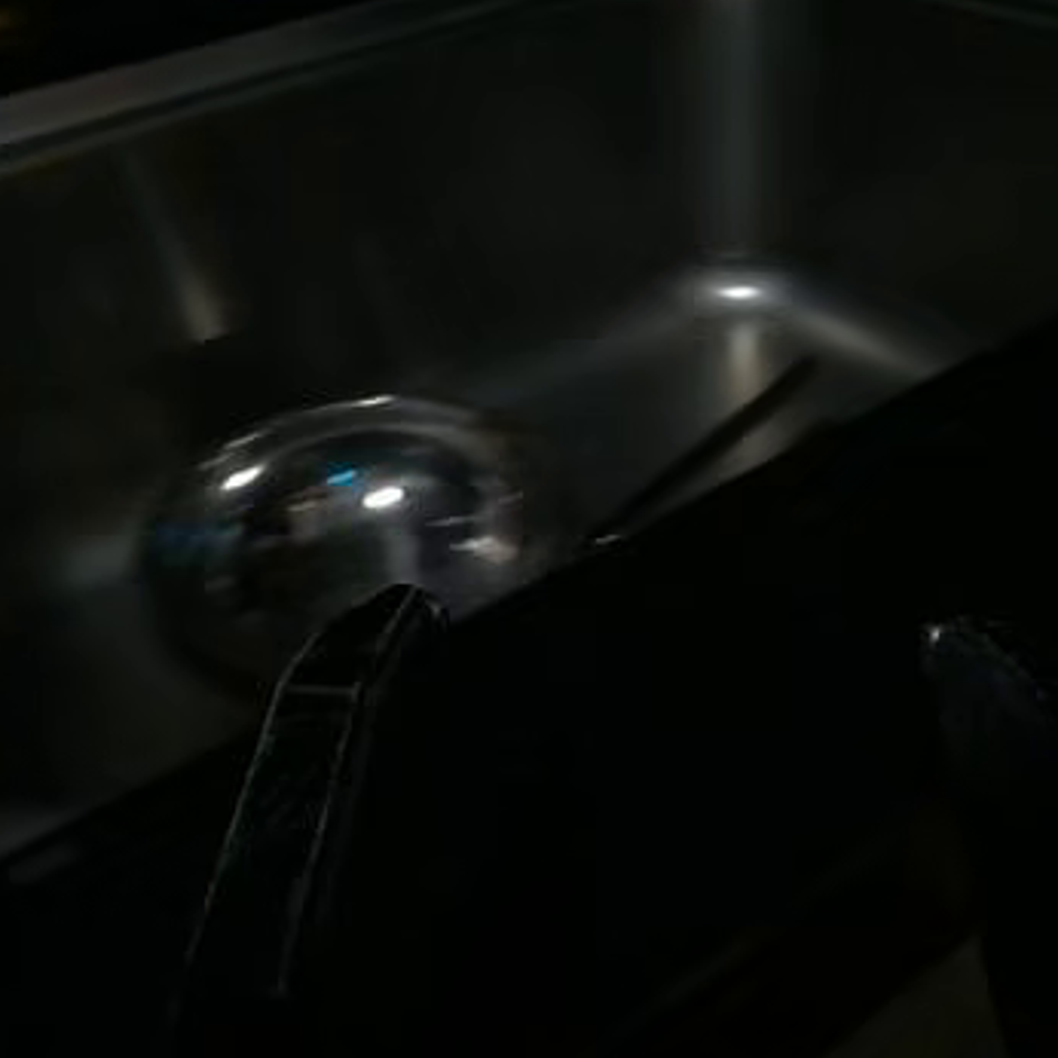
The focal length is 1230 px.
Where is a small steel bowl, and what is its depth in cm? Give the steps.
Pixel: (340, 506)
Opposite edges: (151, 595), (515, 460)
Apparent span = sqrt((515 - 151)^2 + (595 - 460)^2) = 388 px
Actual span ≈ 15.7 cm
Depth = focal length * actual span / apparent span = 1230 * 15.7 / 388 = 49.8 cm
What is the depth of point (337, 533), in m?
0.518
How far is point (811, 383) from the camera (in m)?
0.639
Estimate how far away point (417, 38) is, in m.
0.556
